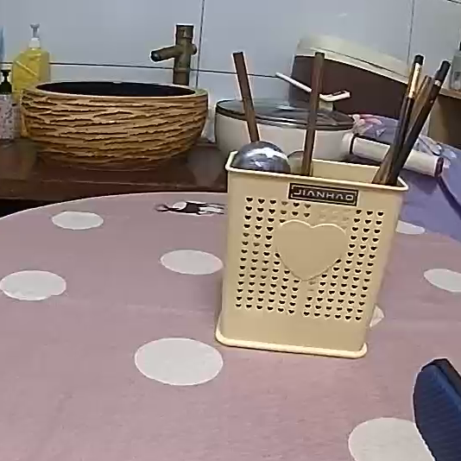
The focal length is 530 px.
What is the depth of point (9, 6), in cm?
122.1
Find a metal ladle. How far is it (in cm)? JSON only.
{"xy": [260, 155], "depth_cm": 40.2}
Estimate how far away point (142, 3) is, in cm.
126.4
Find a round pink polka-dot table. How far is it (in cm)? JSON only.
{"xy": [113, 432], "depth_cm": 33.0}
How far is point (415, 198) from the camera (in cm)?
93.9
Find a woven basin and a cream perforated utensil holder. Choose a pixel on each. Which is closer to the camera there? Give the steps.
Woven basin: pixel (113, 121), depth ≈ 91.8 cm
Cream perforated utensil holder: pixel (307, 255), depth ≈ 41.0 cm
Depths: 41.0 < 91.8
Answer: cream perforated utensil holder
